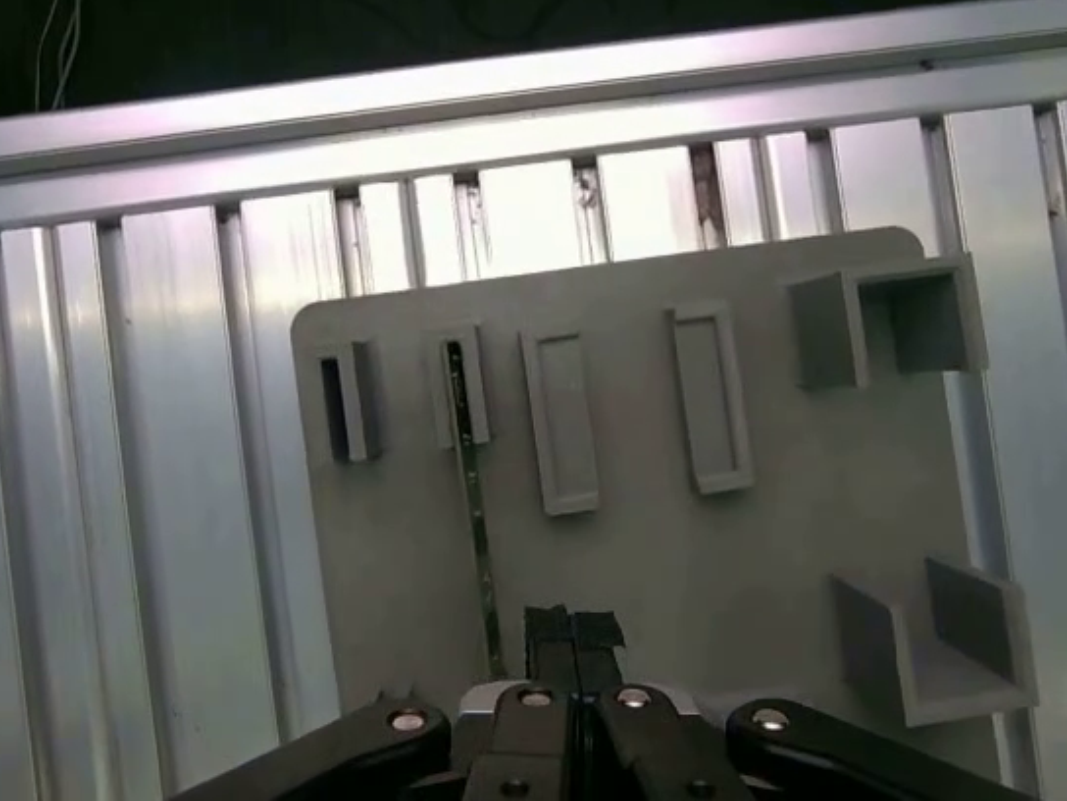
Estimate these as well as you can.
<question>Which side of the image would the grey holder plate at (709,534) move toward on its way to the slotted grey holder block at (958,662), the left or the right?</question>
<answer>right</answer>
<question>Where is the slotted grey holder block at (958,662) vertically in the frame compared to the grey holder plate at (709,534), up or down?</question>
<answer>down</answer>
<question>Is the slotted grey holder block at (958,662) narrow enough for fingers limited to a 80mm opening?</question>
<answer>yes</answer>
